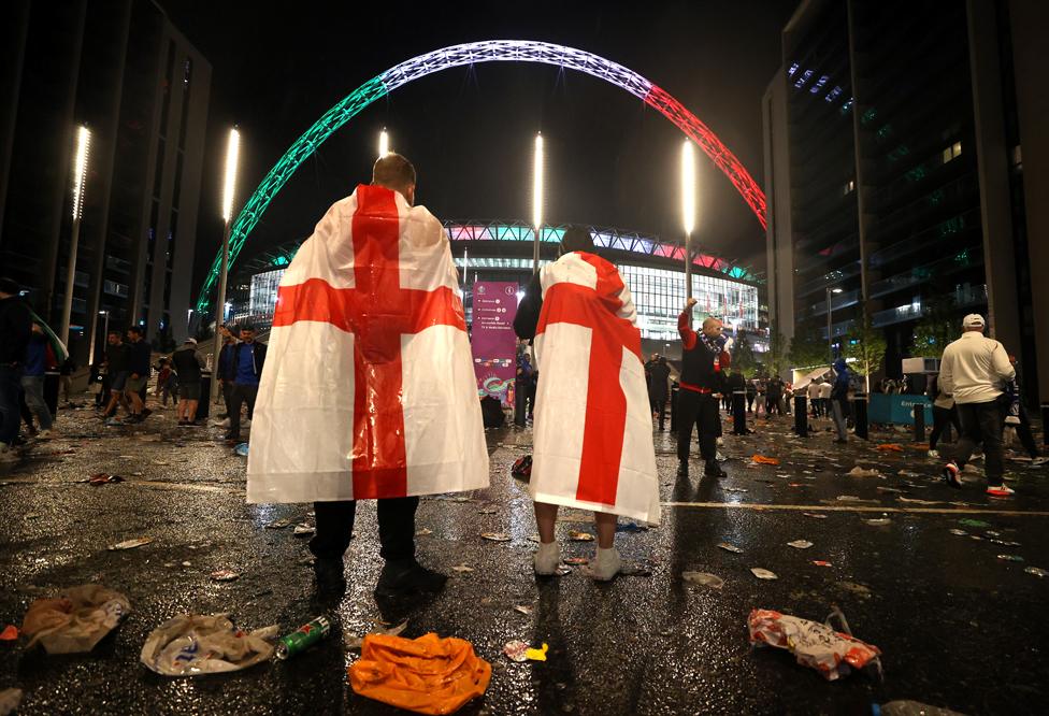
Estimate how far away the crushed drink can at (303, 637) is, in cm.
176.9
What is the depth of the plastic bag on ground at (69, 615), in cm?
178.9
